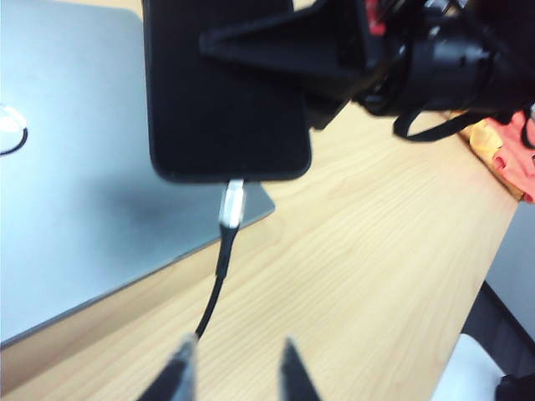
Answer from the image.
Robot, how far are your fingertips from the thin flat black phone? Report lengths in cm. approximately 13.6 centimetres
